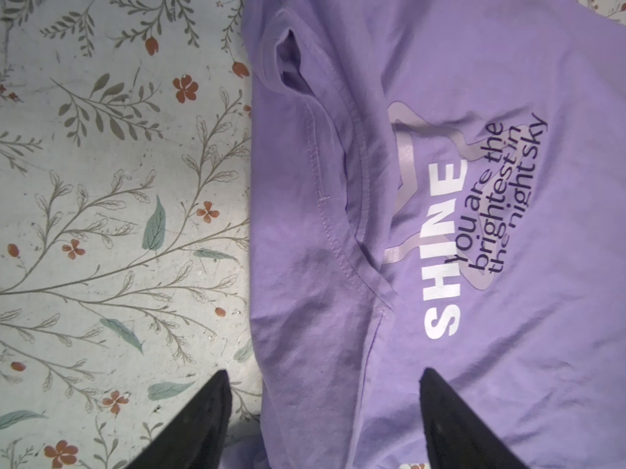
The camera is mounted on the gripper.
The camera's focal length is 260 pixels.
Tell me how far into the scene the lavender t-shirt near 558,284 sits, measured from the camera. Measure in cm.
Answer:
The lavender t-shirt near 558,284 has a depth from the camera of 24cm.
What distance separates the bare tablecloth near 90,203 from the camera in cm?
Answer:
The image puts the bare tablecloth near 90,203 at a depth of 18cm.
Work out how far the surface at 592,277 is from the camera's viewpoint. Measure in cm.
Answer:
From the viewpoint of this photo, the surface at 592,277 is 25cm away.
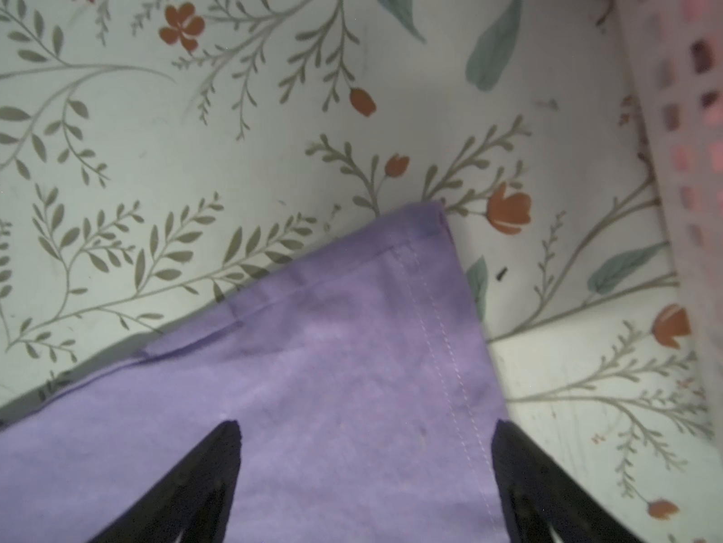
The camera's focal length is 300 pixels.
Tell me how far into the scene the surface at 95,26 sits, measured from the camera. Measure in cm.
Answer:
The surface at 95,26 has a depth from the camera of 11cm.
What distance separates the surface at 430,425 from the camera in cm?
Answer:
The image puts the surface at 430,425 at a depth of 13cm.
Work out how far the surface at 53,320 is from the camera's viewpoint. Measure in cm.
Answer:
From the viewpoint of this photo, the surface at 53,320 is 13cm away.
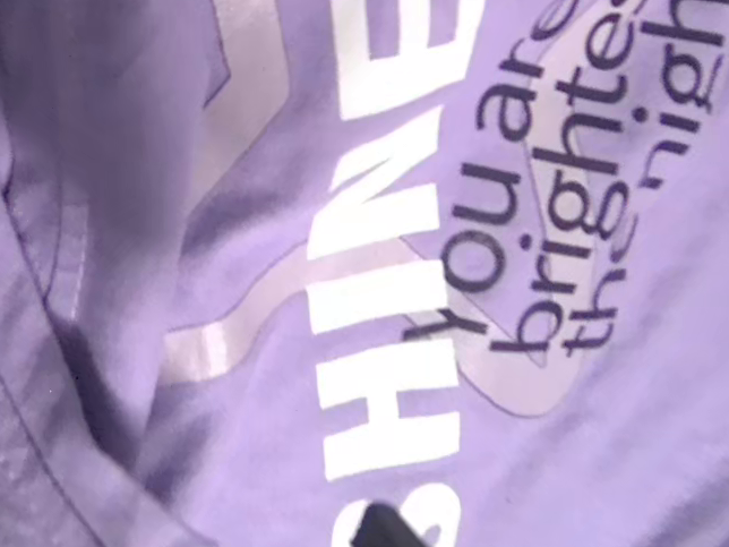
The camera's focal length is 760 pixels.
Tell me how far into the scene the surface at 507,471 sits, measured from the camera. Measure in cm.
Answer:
The surface at 507,471 has a depth from the camera of 22cm.
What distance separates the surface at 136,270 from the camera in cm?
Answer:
The image puts the surface at 136,270 at a depth of 14cm.
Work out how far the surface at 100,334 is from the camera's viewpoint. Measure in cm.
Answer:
From the viewpoint of this photo, the surface at 100,334 is 14cm away.
